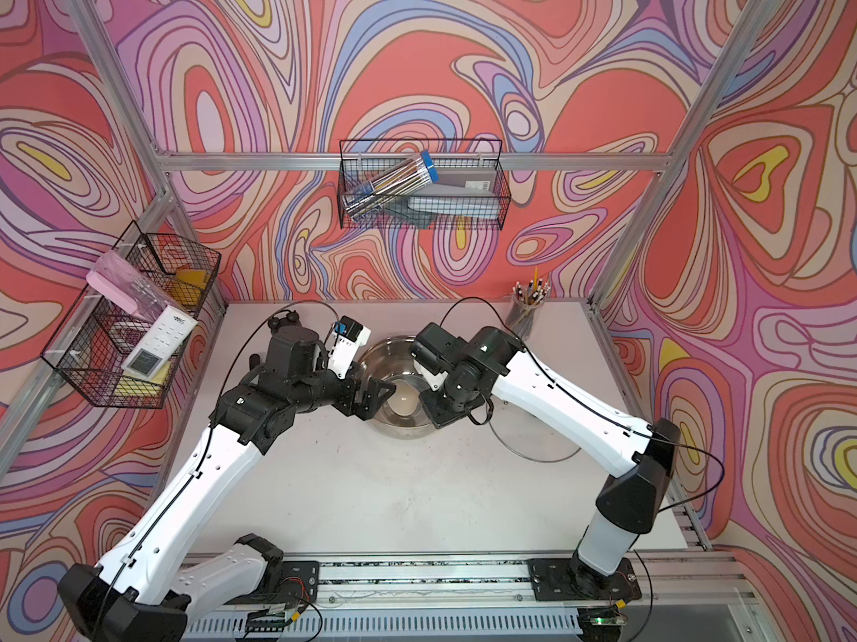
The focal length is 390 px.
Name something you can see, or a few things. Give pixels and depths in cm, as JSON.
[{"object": "grey box in basket", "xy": [458, 192], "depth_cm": 89.4}, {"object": "white device in basket", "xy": [156, 350], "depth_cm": 70.4}, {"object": "aluminium base rail", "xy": [509, 597], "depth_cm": 74.5}, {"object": "pink box in basket", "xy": [125, 284], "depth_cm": 72.0}, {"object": "pack of pencils", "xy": [404, 179], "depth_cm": 79.8}, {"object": "yellow item in basket", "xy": [188, 284], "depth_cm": 78.9}]
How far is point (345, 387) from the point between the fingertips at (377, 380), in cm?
10.4
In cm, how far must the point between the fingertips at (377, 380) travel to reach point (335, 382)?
11.5
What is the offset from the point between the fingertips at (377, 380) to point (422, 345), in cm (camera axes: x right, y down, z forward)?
7.3, -6.4, -10.3
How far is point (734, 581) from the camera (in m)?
0.770
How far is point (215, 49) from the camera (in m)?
0.765
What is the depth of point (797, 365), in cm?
64.4
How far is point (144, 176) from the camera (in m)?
0.894
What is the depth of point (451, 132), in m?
0.891
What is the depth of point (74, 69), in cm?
69.9
